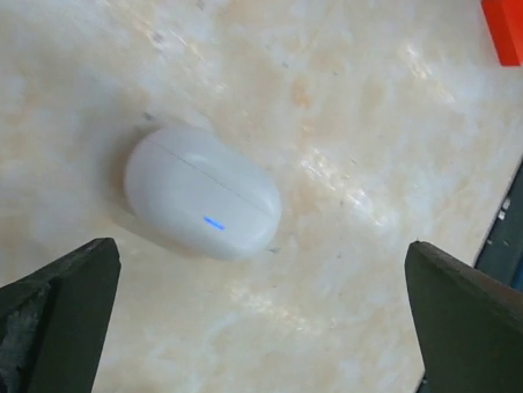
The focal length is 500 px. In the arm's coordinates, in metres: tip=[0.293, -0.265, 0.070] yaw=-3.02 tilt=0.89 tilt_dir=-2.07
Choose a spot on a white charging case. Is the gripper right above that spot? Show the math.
White charging case: pixel (204, 195)
Where the gripper would land: (198, 229)
Gap right in the picture ≈ 0.001 m
Gap up in the picture ≈ 0.012 m
Picture right, in the arm's axes = (cos(yaw), sin(yaw)) = (cos(-3.02), sin(-3.02)) = (-0.993, -0.121)
Picture up, in the arm's axes = (-sin(yaw), cos(yaw)) = (0.121, -0.993)
Move = gap right × picture right + gap up × picture up = 0.001 × (-0.993, -0.121) + 0.012 × (0.121, -0.993) = (0.000, -0.012) m
New position = tip + move = (0.293, -0.265) + (0.000, -0.012) = (0.293, -0.277) m
Length of the move = √(0.000² + (-0.012)²) = 0.012 m
Lined up (within 0.02 m)? 0.012 < 0.02, so yes
